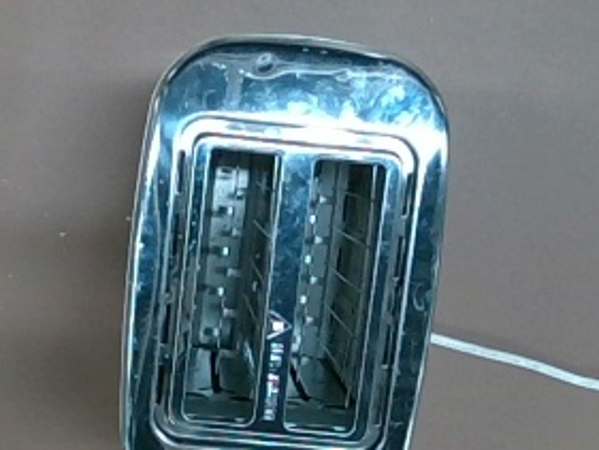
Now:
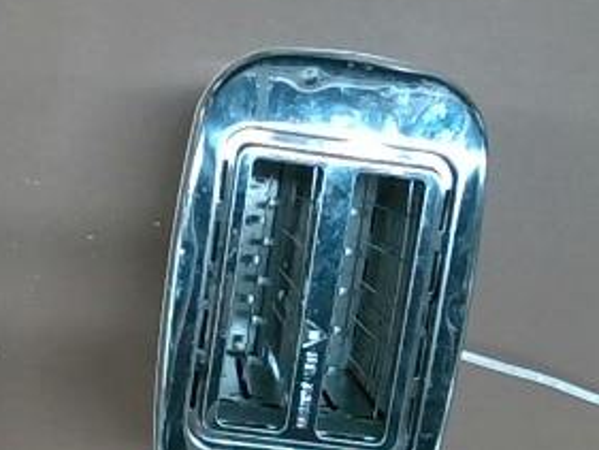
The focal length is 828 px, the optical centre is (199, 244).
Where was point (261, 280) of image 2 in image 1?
[231, 272]
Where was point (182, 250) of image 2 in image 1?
[141, 244]
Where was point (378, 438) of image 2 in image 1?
[347, 428]
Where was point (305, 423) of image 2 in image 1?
[273, 415]
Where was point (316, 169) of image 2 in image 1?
[276, 157]
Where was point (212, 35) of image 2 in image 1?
[176, 26]
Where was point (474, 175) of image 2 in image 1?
[436, 158]
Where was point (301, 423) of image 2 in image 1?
[269, 415]
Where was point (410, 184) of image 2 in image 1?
[373, 169]
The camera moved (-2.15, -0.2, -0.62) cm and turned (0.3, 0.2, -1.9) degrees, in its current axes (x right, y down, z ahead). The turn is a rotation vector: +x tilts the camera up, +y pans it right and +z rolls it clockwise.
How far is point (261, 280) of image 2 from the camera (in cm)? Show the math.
Same point in image 1: (231, 272)
Lens distortion: small
With the camera's turn undone = (231, 272) rotated by (-0.3, -0.2, 1.9) degrees = (227, 277)
Parallax in x = 227 − 261 = -34 px
Pixels from centre = 227 − 199 = 28 px
Depth = (focal length × move right − pixels from centre × move ahead) ÷ parallax = (828 × (-2.15) − 28 × (-0.62)) ÷ (-34) = (-1780.2 − (-17.36)) ÷ (-34) = -1762.84 ÷ (-34) = 51.8 cm
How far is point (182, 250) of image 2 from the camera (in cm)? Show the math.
Same point in image 1: (141, 244)
Lens distortion: small
With the camera's turn undone = (141, 244) rotated by (-0.3, -0.2, 1.9) degrees = (138, 246)
Parallax in x = 138 − 182 = -44 px
Pixels from centre = 138 − 199 = -61 px
Depth = (focal length × move right − pixels from centre × move ahead) ÷ parallax = (828 × (-2.15) − (-61) × (-0.62)) ÷ (-44) = (-1780.2 − 37.82) ÷ (-44) = -1818.02 ÷ (-44) = 41.3 cm
